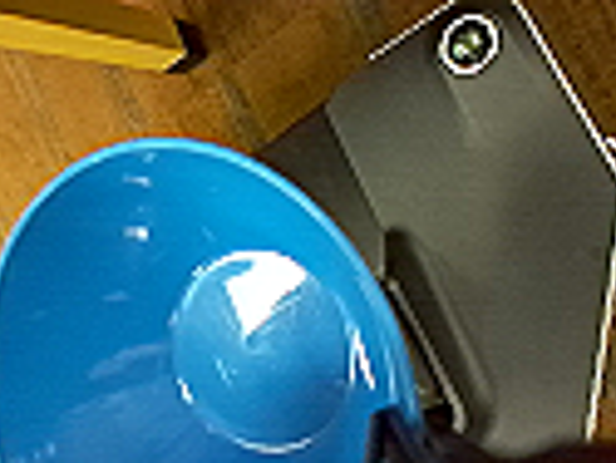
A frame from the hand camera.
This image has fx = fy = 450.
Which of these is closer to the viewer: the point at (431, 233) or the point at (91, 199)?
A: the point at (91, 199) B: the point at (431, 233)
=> A: the point at (91, 199)
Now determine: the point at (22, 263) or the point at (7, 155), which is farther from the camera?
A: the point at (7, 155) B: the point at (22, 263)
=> A: the point at (7, 155)
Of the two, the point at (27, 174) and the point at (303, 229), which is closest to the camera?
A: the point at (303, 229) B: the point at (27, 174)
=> A: the point at (303, 229)
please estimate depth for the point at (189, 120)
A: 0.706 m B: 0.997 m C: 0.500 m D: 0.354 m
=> B: 0.997 m
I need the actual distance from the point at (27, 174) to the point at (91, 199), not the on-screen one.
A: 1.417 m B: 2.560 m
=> A: 1.417 m
